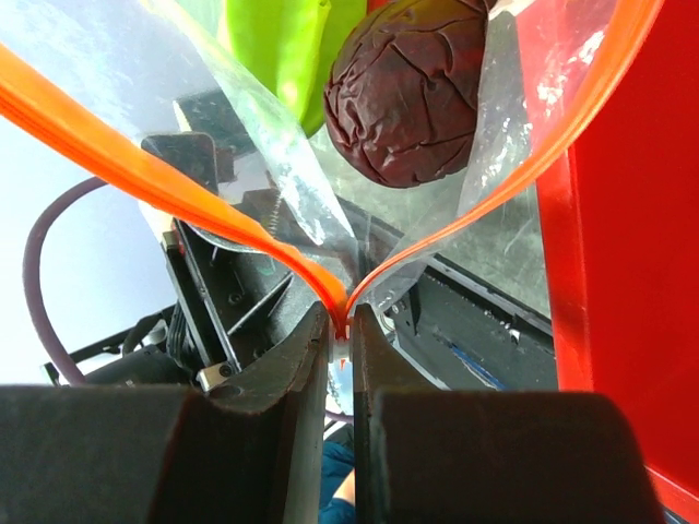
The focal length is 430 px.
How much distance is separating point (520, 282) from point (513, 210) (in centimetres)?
4.8

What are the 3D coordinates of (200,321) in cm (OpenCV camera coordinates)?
(-8.3, 3.2, 22.5)

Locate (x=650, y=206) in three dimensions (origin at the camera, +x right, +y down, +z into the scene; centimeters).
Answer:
(7.9, -1.4, 11.5)

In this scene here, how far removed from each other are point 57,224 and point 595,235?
64.2 centimetres

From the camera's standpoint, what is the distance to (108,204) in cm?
58.2

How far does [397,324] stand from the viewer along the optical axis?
0.45 metres

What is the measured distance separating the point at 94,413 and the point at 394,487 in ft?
0.08

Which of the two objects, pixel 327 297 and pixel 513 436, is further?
pixel 327 297

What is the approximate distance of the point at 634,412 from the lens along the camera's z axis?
0.437 feet

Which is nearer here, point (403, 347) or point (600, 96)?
point (600, 96)

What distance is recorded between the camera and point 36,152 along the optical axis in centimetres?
52.8

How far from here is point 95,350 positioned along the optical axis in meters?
0.51

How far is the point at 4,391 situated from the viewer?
0.114ft

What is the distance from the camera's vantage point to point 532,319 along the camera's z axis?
267 mm

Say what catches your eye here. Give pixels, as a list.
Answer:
- thin orange-red zipper strip (164, 175)

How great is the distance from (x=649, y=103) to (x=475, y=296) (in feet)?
0.72

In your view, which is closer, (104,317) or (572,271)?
(572,271)

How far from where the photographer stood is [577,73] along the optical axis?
0.10 meters
